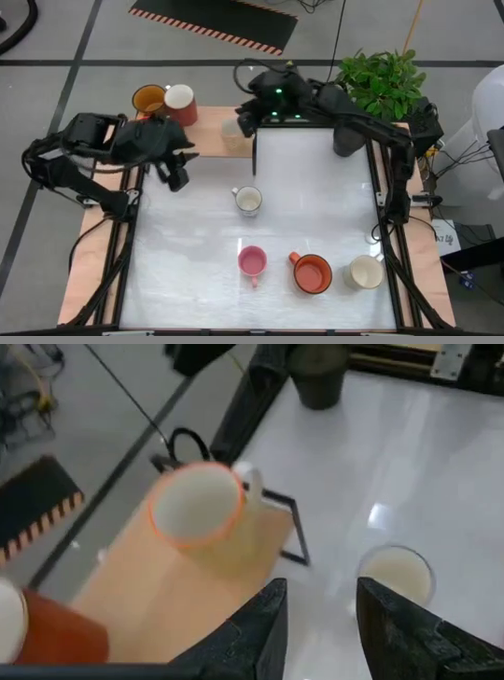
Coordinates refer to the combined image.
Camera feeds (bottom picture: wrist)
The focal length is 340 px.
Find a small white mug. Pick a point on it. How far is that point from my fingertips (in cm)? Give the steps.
Where the fingertips would meet: at (324, 594), depth ≈ 11.0 cm
Small white mug: at (397, 571), depth ≈ 39.5 cm
Ahead = object depth − fingertip depth = 39.5 − 11.0 = 28.5 cm
Right of the fingertips ≈ 11.1 cm
Down from the fingertips ≈ 2.3 cm
Straight-line distance = √(ahead² + right² + down²) = √(28.5² + 11.1² + 2.3²) = 30.7 cm
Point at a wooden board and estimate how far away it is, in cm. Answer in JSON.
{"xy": [155, 590], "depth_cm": 37.6}
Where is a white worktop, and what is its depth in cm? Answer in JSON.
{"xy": [458, 469], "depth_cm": 56.1}
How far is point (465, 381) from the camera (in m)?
0.625
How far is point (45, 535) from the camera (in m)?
1.709
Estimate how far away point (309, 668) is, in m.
0.458
